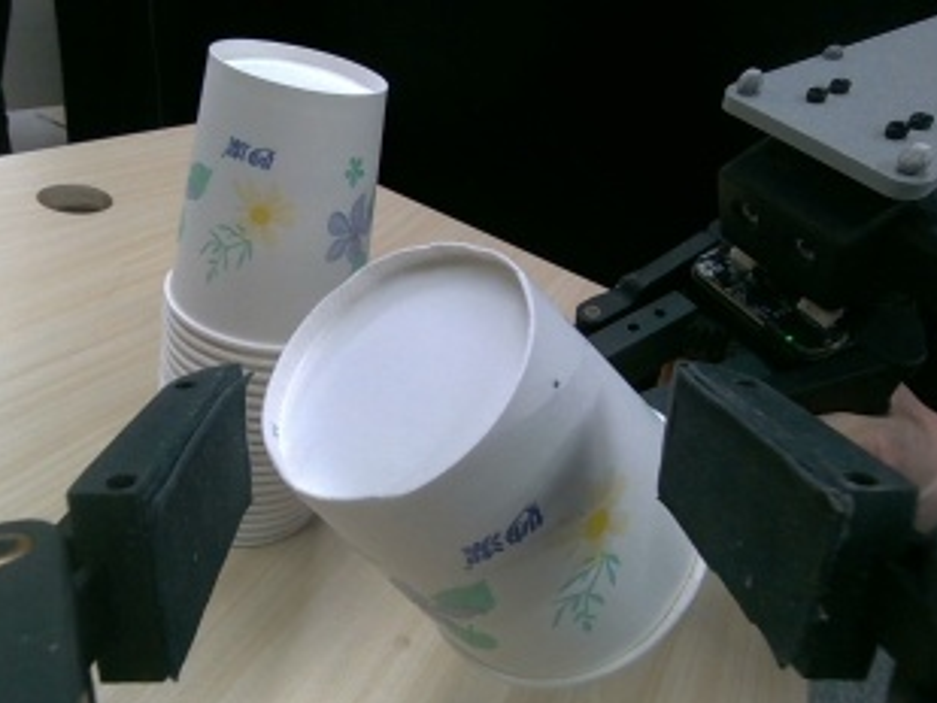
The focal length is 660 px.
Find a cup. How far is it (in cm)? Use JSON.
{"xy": [465, 456], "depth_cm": 10.3}
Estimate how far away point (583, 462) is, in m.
0.117
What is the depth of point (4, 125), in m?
1.034
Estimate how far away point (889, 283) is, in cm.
16.2
